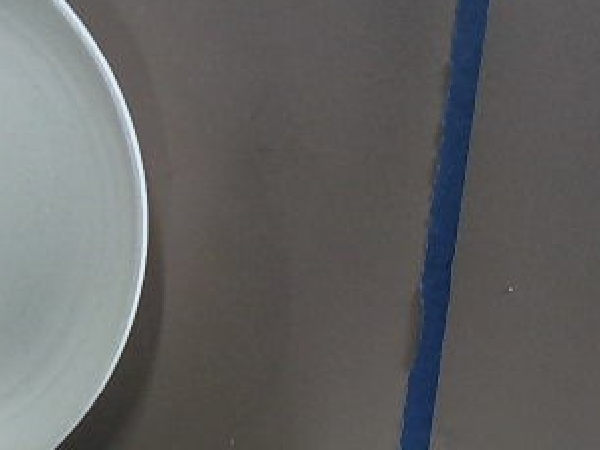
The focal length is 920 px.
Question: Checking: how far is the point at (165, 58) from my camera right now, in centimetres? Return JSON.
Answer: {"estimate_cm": 31.6}

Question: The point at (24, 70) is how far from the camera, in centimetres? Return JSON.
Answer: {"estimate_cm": 32.2}

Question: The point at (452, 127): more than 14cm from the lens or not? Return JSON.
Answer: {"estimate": true}

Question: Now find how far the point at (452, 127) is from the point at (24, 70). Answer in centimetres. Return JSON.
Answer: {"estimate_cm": 14.6}

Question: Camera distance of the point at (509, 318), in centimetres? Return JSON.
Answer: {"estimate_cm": 30.3}

